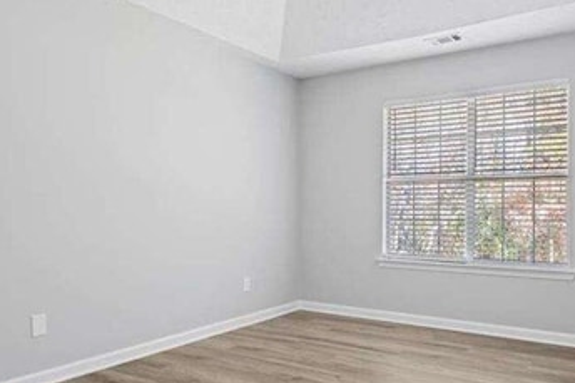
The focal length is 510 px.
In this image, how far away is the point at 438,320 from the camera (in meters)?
4.49

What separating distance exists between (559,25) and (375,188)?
2.10 m

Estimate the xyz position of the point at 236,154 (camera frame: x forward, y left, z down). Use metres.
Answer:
(4.77, 0.45, -0.33)

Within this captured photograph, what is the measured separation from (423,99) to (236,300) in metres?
2.55

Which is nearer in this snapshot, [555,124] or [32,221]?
[32,221]

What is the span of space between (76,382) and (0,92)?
71.7 inches

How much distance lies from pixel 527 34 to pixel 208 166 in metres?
2.83

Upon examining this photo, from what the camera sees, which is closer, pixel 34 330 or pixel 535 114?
pixel 34 330

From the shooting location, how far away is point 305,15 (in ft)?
14.5

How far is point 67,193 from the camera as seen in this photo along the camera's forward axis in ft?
11.4

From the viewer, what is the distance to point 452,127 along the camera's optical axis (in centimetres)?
459

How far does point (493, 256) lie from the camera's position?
4.26 m

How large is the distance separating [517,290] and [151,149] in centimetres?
316

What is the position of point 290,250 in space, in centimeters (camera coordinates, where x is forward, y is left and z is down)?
(537, -4, 63)

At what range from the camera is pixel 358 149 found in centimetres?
511

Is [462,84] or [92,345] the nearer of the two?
[92,345]

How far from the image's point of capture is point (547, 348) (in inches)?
146

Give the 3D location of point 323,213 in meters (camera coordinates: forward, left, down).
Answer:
(5.34, -0.40, 0.24)

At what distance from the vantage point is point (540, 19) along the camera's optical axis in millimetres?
3625

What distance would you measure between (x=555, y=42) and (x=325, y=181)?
8.11ft

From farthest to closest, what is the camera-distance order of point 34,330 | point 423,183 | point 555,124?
point 423,183, point 555,124, point 34,330

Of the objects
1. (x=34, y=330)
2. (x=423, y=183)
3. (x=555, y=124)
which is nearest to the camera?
(x=34, y=330)

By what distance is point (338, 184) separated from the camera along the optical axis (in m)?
5.24
